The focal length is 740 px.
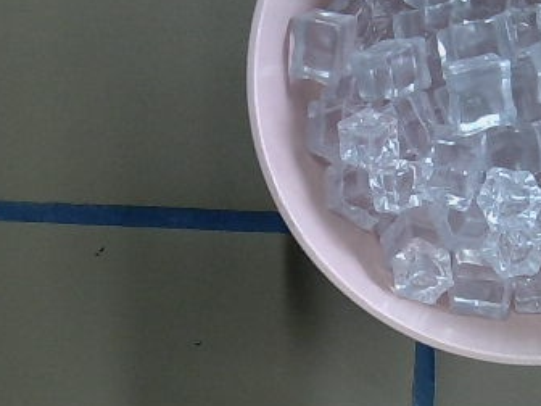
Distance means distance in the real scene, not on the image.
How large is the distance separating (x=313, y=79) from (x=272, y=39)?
0.079 feet

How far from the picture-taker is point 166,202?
0.372 metres

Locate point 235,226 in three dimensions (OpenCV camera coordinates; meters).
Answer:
(-0.016, 0.011, 0.366)

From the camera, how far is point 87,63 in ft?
1.254

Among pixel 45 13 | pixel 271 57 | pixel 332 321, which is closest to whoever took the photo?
pixel 271 57

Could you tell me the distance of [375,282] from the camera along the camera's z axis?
28.4cm

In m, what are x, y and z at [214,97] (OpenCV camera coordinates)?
(-0.026, -0.050, 0.371)

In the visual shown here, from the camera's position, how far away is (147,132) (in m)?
0.376

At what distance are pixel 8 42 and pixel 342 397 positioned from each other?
0.236 metres

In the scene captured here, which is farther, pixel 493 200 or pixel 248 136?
pixel 248 136

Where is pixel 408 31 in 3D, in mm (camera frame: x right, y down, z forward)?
(55, -69, 301)

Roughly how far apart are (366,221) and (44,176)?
0.169 metres

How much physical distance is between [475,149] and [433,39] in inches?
1.89

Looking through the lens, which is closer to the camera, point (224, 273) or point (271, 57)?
point (271, 57)

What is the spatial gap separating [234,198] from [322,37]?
10.5 cm

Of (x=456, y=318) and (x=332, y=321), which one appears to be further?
(x=332, y=321)

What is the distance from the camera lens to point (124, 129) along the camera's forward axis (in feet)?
1.238

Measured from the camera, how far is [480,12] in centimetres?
29.4

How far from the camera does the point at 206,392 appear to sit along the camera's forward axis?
36.3 cm

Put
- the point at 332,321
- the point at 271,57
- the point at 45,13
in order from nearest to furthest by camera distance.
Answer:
the point at 271,57, the point at 332,321, the point at 45,13

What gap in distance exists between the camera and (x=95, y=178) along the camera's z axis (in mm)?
378

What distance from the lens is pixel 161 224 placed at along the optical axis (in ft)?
1.220

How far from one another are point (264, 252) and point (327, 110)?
0.301ft
